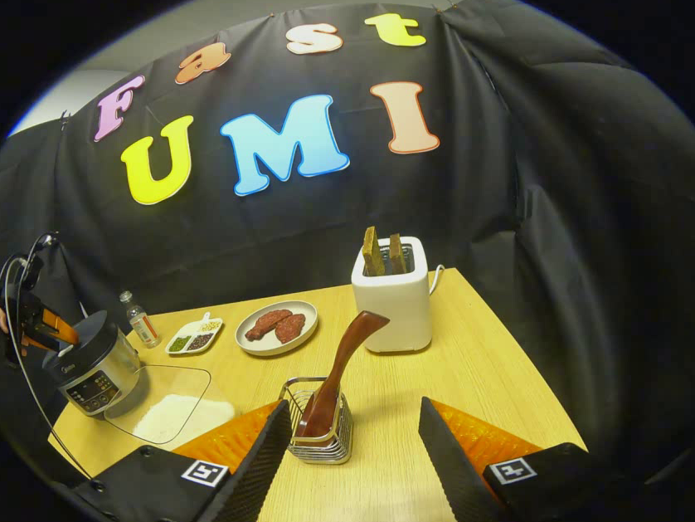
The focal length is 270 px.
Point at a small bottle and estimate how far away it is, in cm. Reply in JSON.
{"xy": [137, 314], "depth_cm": 56.3}
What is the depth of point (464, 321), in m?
0.485
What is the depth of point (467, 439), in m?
0.091
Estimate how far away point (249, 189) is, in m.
0.670
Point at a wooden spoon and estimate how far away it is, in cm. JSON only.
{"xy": [313, 426], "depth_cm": 25.0}
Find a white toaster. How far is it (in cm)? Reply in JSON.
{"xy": [395, 294], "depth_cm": 39.1}
